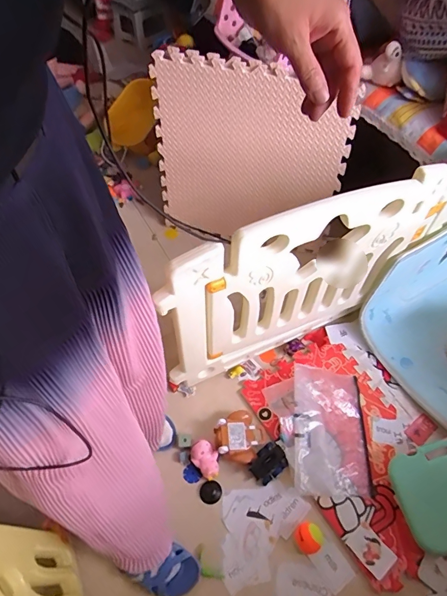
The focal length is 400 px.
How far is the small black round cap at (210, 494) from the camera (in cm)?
103.9
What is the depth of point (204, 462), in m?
1.043
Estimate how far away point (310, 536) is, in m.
0.943
